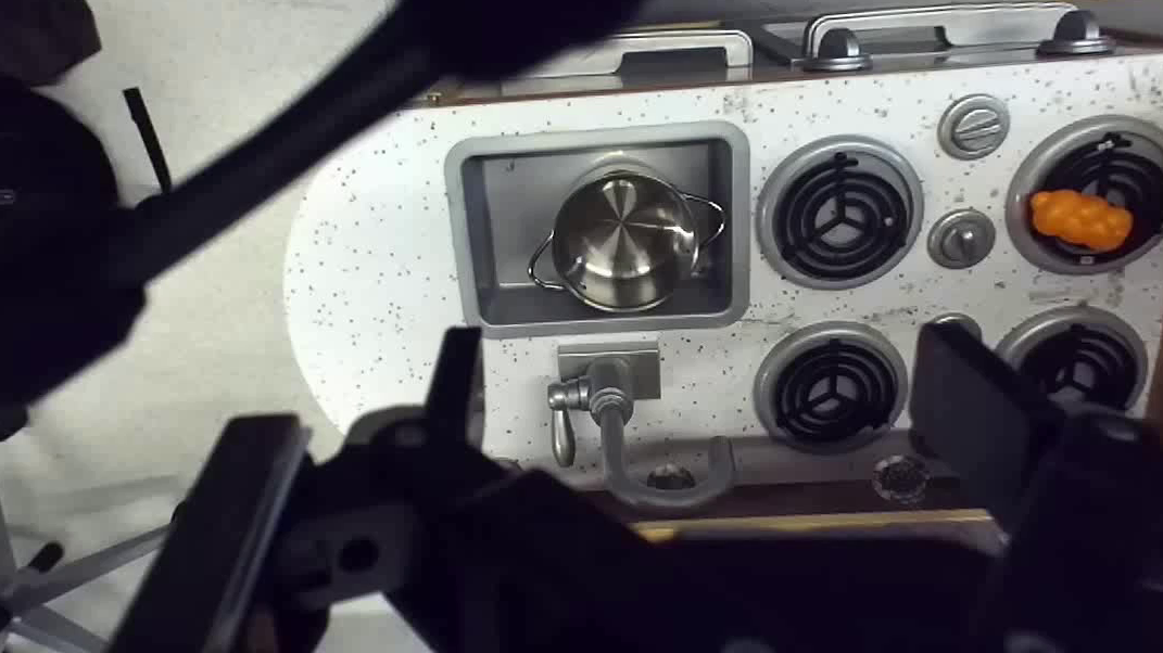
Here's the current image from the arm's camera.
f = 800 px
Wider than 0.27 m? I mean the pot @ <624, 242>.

no

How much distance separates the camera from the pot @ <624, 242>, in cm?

roughly 70.6 cm

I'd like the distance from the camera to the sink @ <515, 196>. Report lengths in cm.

roughly 72.9 cm

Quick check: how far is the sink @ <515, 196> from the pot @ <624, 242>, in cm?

roughly 11.0 cm

